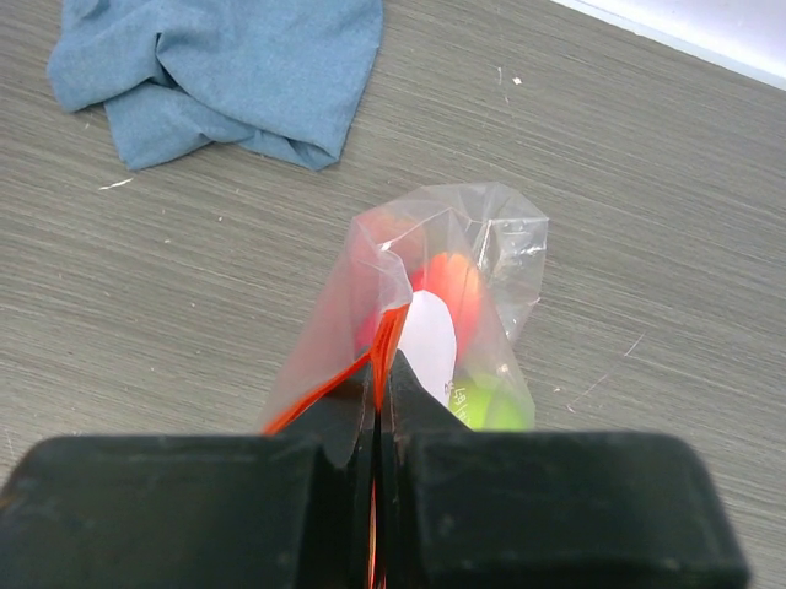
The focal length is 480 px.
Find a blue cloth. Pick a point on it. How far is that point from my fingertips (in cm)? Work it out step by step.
Where the fingertips would meet: pixel (379, 357), depth ≈ 14.9 cm
Blue cloth: pixel (265, 76), depth ≈ 38.1 cm
Forward = object depth - fingertip depth = 38.1 - 14.9 = 23.2 cm
Right of the fingertips ≈ -9.4 cm
Down from the fingertips ≈ -19.5 cm
Straight-line distance = sqrt(forward^2 + right^2 + down^2) = sqrt(23.2^2 + (-9.4)^2 + (-19.5)^2) = 31.7 cm
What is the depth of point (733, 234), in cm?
43.8
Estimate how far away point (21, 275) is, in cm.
34.2
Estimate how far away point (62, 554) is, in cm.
3.0
